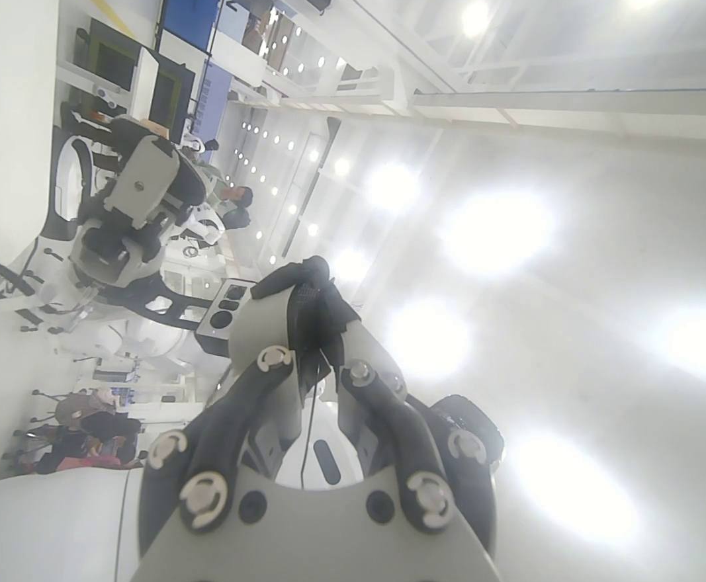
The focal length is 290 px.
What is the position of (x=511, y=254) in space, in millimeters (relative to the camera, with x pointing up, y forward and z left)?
(446, 3917, -1928)

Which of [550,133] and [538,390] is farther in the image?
[550,133]

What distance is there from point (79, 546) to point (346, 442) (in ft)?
1.109

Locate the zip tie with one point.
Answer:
(309, 420)

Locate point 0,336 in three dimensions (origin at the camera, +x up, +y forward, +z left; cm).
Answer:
(-34.2, 190.5, 260.7)

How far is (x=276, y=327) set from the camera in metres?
0.113

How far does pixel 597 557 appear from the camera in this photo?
111.89 inches

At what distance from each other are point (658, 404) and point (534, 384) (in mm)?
900

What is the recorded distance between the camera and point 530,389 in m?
3.472

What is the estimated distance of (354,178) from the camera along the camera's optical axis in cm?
577.1

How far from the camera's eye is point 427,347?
4295mm

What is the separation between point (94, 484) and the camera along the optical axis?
0.336 m

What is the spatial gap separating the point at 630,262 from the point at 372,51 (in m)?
4.932

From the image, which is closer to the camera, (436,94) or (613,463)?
(613,463)

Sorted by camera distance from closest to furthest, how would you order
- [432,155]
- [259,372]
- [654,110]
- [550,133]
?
[259,372], [654,110], [550,133], [432,155]

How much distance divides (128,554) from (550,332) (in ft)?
13.098

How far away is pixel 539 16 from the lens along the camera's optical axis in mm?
4204

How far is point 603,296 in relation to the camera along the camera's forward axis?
3.286 m
